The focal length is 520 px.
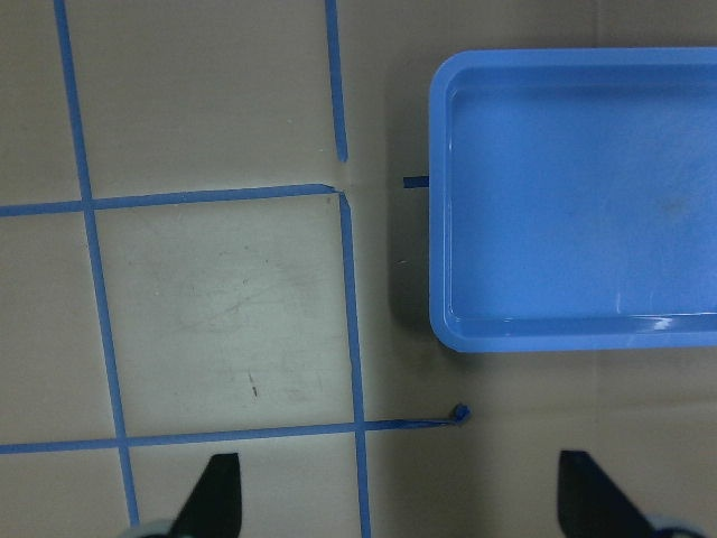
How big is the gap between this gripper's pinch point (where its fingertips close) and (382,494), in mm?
415

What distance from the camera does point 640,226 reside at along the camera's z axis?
49.1 centimetres

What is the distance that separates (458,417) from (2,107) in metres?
0.521

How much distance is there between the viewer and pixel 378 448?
20.77 inches

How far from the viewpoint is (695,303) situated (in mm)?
504

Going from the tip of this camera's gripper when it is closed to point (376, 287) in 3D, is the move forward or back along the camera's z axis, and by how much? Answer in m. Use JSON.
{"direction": "forward", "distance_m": 0.340}

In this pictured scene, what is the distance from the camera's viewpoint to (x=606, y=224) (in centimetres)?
49.1

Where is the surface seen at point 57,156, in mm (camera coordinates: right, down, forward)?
(-282, -103, 478)

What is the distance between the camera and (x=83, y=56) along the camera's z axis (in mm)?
464

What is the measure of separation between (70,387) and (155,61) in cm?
32.6

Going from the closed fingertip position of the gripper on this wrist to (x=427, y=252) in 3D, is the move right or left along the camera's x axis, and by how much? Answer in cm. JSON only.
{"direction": "right", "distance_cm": 4.9}

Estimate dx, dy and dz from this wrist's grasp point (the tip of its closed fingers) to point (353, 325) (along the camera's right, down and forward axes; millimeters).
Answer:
(-22, -2, 346)

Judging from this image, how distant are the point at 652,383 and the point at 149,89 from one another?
561 millimetres

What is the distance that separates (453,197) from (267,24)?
0.229m

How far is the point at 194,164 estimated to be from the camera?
18.91 inches

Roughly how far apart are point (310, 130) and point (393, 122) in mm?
76

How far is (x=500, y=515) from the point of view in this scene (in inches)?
21.30

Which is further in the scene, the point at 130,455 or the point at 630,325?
the point at 130,455

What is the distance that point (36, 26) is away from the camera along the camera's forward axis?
459mm

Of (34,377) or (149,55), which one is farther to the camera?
(34,377)

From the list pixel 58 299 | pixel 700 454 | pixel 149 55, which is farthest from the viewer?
pixel 700 454

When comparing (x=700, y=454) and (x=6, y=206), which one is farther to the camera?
(x=700, y=454)

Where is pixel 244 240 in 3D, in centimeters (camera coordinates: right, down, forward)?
(-11.3, -2.6, 49.2)

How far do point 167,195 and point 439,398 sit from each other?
32.9 cm

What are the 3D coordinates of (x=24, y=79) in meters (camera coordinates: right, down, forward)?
(-0.307, -0.171, 0.466)

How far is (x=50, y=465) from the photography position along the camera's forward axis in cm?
52.7

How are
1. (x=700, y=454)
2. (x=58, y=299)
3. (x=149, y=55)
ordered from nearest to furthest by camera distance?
(x=149, y=55), (x=58, y=299), (x=700, y=454)
